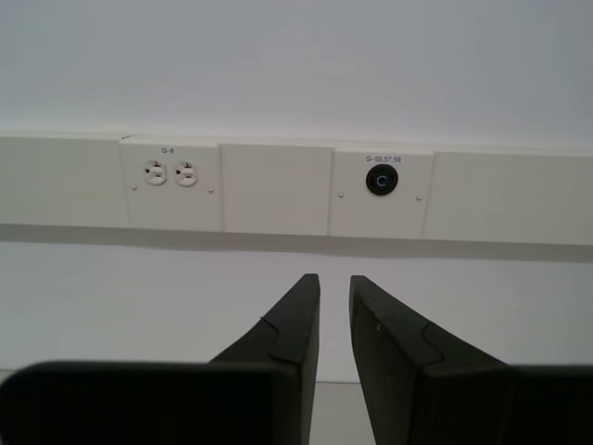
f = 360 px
1. depth from camera for the spot at (537, 222)
(in millimeters)
The spot at (537, 222) sits about 489 millimetres away.
2. So how far away from us is the spot at (85, 57) in this picture? (in millimeters)
Roughly 449 millimetres.
3. Depth to the spot at (377, 31), please. (in millimeters)
440 millimetres from the camera.
4. For this image, determine the depth of the spot at (383, 114). (in millimeters)
The spot at (383, 114) sits about 476 millimetres away.
5. Guess how far the spot at (465, 57) is from the lens. (in millimeters)
450 millimetres or so.
6. Depth reading at the spot at (407, 199)? (in millimeters)
The camera is 474 millimetres from the spot at (407, 199).
7. I'm wondering how far the spot at (377, 31) is from the spot at (407, 199). (in millimeters)
The distance is about 212 millimetres.
